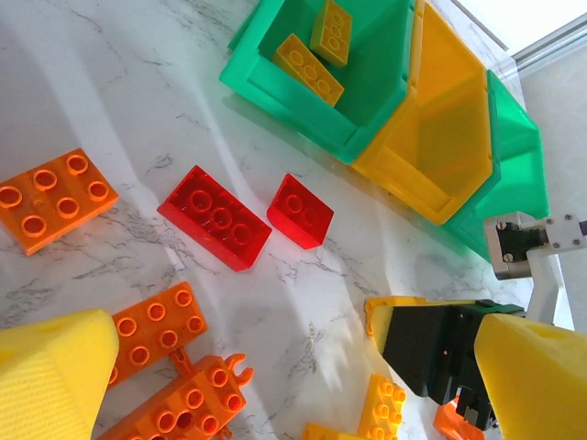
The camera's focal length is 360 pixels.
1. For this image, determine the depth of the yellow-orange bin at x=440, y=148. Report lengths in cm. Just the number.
37.5
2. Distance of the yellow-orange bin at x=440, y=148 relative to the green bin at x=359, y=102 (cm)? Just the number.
12.9
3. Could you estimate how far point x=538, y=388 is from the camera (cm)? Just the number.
7.5
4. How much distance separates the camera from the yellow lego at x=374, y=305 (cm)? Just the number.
27.6
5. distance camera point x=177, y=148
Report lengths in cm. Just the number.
23.4
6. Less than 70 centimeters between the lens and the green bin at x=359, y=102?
Yes.
